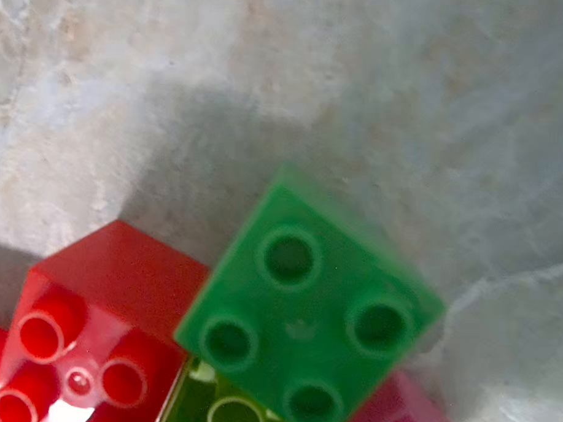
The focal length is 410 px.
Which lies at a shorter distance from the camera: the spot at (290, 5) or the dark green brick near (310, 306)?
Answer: the dark green brick near (310, 306)
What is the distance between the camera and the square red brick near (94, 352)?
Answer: 77 mm
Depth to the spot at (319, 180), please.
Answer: 105 mm
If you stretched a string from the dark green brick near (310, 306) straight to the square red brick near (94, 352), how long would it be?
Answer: 45 mm
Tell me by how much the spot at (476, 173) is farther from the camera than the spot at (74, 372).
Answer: 28 mm
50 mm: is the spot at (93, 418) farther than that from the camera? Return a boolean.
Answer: true
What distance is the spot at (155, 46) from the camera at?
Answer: 101 mm
